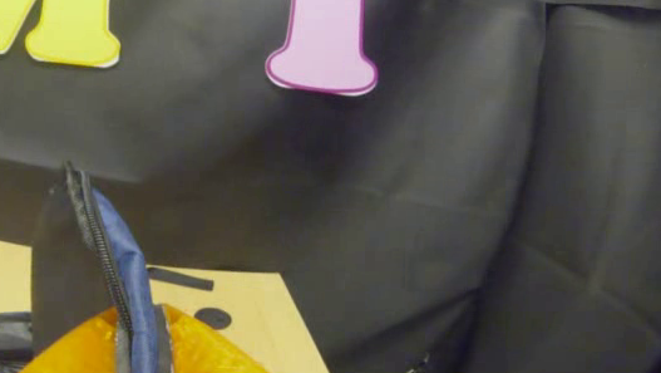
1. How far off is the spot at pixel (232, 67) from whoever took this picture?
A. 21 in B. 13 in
A.
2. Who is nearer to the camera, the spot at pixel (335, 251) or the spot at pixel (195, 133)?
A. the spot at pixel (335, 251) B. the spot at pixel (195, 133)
B.
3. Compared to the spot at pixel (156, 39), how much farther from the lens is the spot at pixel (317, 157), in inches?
5 in.
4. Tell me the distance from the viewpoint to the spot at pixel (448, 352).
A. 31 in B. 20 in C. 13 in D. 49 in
A.
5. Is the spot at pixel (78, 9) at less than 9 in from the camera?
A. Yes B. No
B.
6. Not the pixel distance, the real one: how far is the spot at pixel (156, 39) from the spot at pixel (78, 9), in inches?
5 in.
